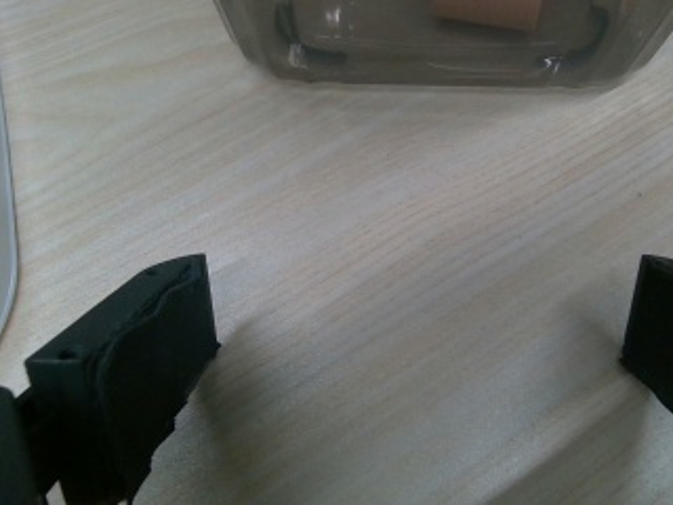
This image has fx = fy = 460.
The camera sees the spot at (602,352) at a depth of 9.6 cm.
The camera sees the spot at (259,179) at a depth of 12.6 cm.
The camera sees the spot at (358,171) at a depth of 12.4 cm.
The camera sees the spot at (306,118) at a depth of 13.4 cm.
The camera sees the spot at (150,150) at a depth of 13.4 cm.
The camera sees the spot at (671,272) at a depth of 7.1 cm.
